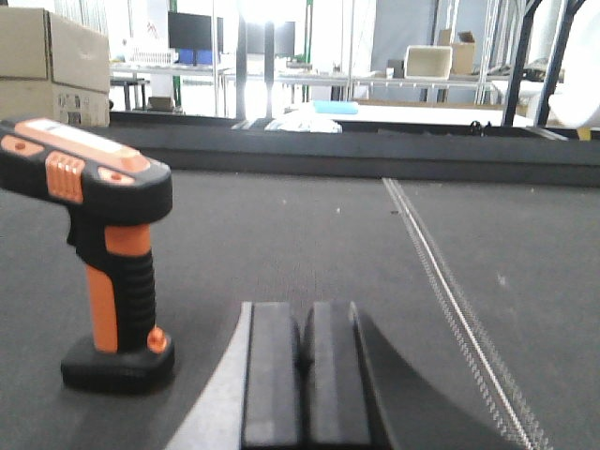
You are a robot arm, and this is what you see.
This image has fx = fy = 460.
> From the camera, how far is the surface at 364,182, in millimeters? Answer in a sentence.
Seen from the camera, the surface at 364,182 lies at a depth of 891 millimeters.
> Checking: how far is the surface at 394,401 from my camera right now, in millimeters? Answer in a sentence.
The picture puts the surface at 394,401 at a depth of 80 millimeters.
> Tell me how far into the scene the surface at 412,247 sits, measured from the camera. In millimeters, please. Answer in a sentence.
The range from the camera to the surface at 412,247 is 602 millimeters.
